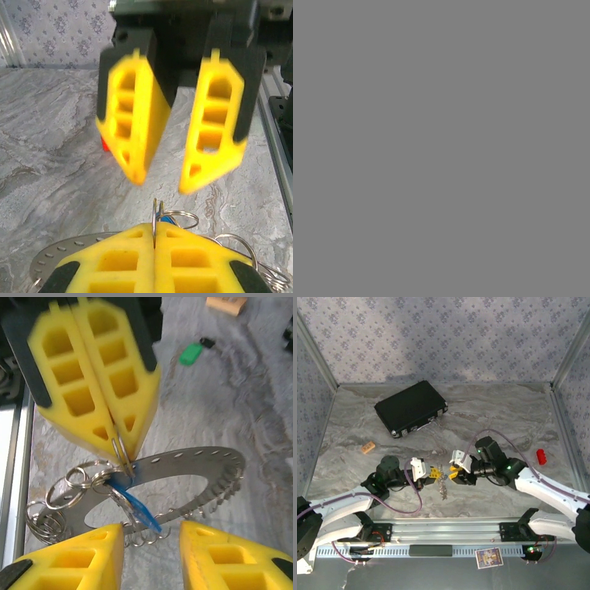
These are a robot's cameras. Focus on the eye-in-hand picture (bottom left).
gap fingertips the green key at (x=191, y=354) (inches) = 12.2
